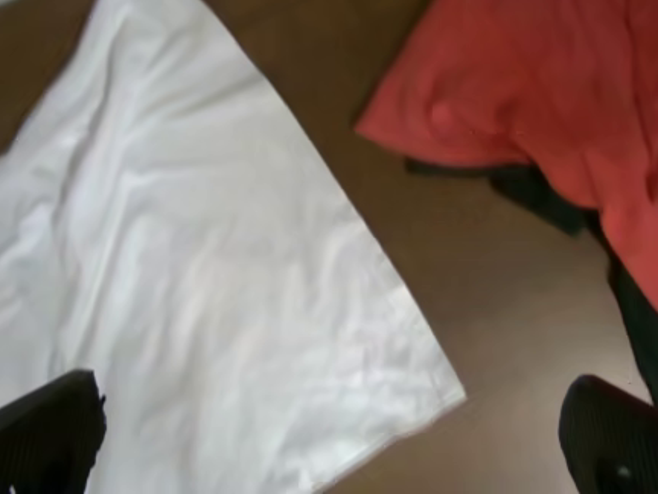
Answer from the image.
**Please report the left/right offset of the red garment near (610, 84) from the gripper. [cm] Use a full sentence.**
Seen from the wrist camera, the red garment near (610, 84) is offset from the fingertips by 22.9 centimetres right.

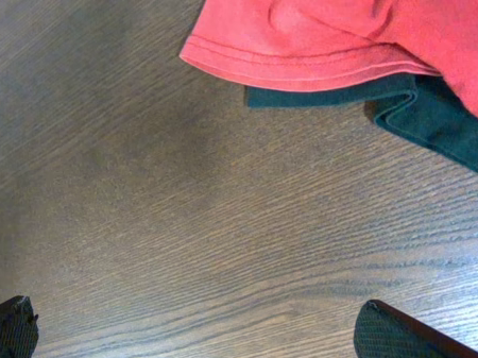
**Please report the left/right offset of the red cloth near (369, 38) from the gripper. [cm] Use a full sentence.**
Seen from the wrist camera, the red cloth near (369, 38) is offset from the fingertips by 9.6 centimetres right.

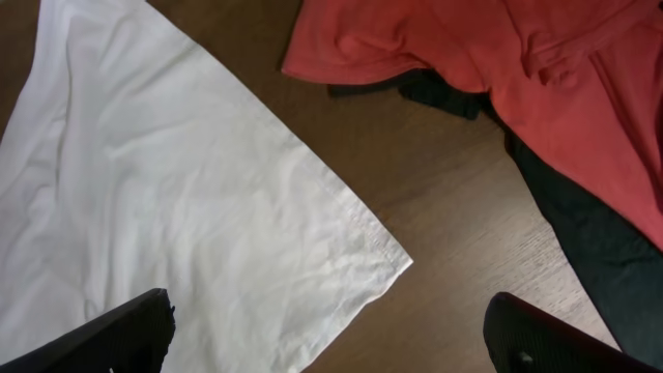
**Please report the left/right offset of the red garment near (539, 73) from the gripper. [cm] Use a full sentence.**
Seen from the wrist camera, the red garment near (539, 73) is offset from the fingertips by 20.8 centimetres right.

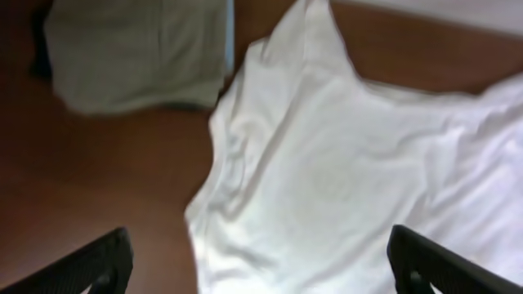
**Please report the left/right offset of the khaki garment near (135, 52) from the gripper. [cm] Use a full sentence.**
Seen from the wrist camera, the khaki garment near (135, 52) is offset from the fingertips by 19.8 centimetres left.

